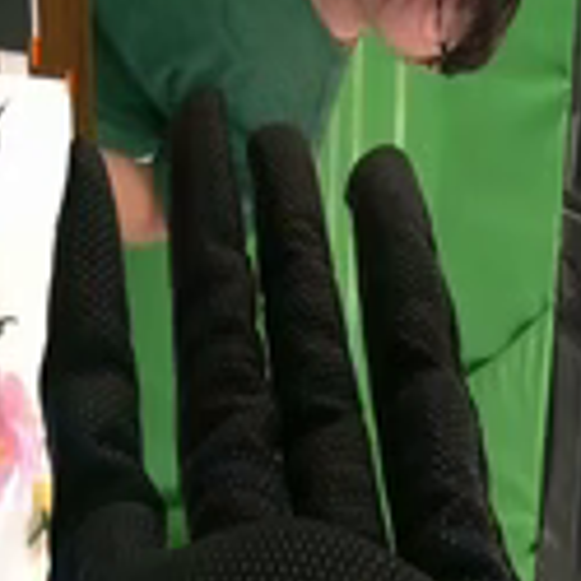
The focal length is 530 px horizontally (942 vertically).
In terms of distance to the camera, which is greater: pixel (48,113) or pixel (541,285)?
pixel (541,285)

Could you work out the distance between pixel (476,81) and pixel (48,113)? Report lengths in metres.
around 1.20 meters

Does pixel (495,425) fall at a range of less than 0.7 meters from the camera? Return a boolean.
false

what is distance of pixel (388,72) to the camera
Report lengths in metres.
around 1.35 meters

How far into the scene is pixel (476,81), counting from the camera? Report lengths in metres.
around 1.35 meters

